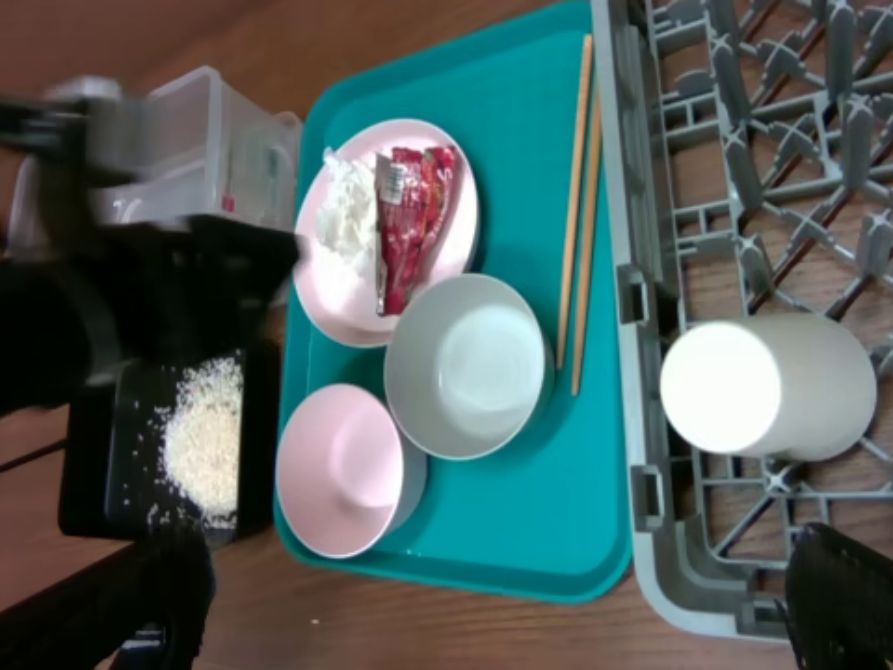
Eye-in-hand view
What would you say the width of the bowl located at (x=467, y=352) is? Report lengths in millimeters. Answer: 115
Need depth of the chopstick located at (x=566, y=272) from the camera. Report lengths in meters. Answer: 0.408
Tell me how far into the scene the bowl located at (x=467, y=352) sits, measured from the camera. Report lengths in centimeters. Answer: 43.5
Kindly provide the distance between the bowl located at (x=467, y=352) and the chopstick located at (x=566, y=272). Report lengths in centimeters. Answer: 9.1
